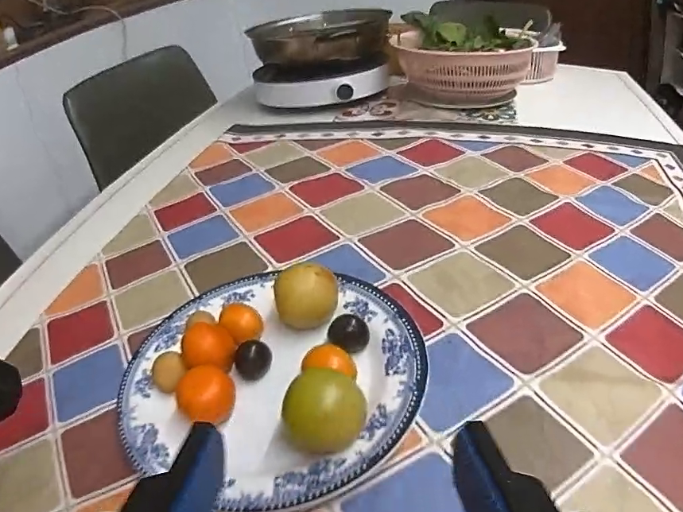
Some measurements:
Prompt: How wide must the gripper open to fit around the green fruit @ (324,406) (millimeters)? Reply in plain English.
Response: That'd be about 48 mm.

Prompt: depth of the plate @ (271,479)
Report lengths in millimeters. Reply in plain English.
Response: 269 mm from the camera.

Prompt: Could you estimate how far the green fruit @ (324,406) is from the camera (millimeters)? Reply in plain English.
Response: The camera is 263 mm from the green fruit @ (324,406).

